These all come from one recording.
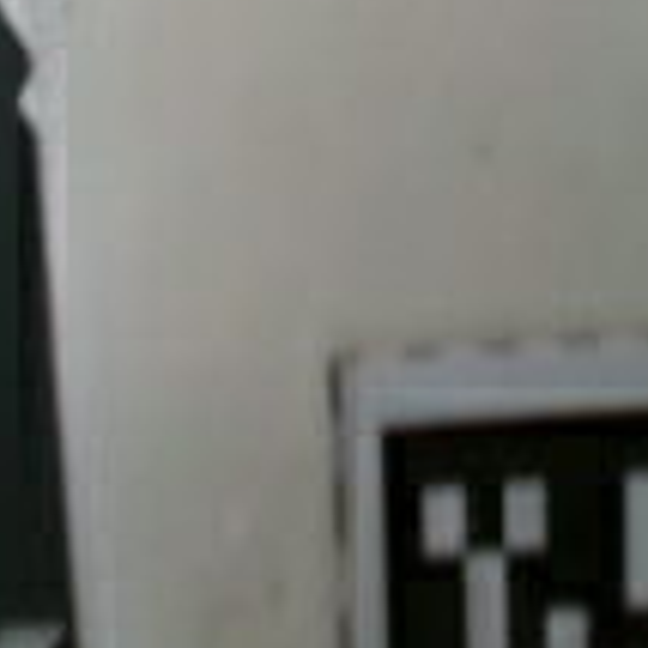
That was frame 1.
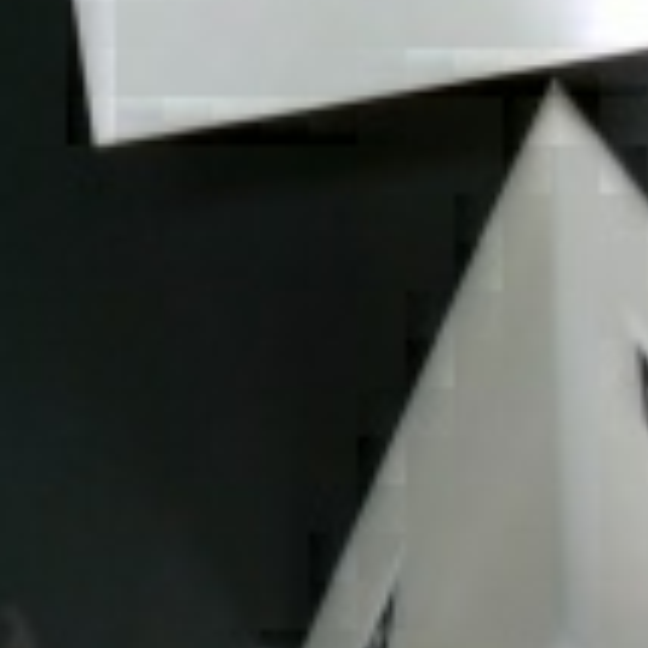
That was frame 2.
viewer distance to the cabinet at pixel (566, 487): 11.5 cm.
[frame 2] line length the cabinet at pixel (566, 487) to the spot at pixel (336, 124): 12.7 cm.
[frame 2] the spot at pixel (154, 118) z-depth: 21.2 cm.
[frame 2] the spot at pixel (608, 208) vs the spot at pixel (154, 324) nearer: The spot at pixel (608, 208).
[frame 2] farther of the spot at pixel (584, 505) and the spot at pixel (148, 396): The spot at pixel (148, 396).
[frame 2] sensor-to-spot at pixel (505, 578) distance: 12.0 cm.
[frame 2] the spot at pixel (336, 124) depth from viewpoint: 23.3 cm.
